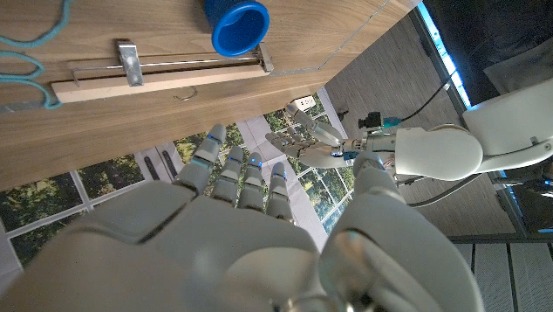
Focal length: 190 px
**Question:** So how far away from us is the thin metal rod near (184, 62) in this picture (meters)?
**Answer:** 0.296

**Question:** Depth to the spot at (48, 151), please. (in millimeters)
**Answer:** 349

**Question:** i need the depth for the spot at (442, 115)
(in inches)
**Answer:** 62.4

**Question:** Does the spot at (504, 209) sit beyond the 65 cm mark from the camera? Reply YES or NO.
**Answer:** YES.

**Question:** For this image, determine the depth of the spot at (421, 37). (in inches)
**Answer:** 60.8

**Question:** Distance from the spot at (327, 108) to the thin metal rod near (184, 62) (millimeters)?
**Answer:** 900

